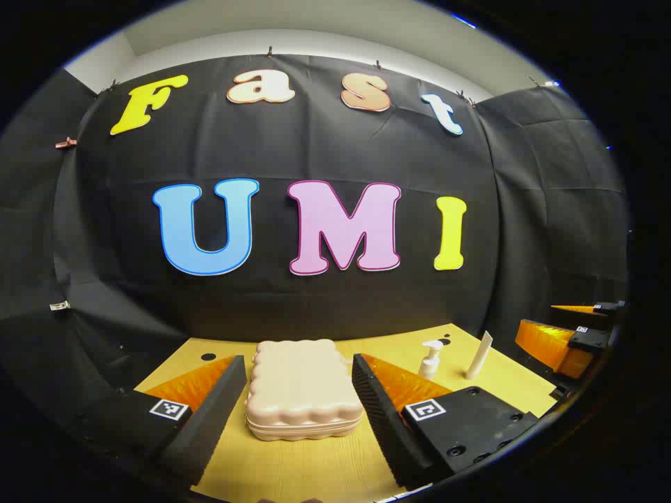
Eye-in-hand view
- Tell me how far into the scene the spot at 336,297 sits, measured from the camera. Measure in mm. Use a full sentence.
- Seen from the camera, the spot at 336,297 lies at a depth of 725mm.
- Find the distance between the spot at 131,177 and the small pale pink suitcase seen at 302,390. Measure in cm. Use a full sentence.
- The spot at 131,177 and the small pale pink suitcase seen at 302,390 are 87.2cm apart.
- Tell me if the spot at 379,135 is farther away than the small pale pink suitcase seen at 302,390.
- yes
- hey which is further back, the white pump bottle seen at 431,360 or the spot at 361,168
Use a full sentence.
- Of the two, the white pump bottle seen at 431,360 and the spot at 361,168, the farther is the spot at 361,168.
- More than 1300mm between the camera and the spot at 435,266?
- no
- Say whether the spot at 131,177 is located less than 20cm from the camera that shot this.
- no
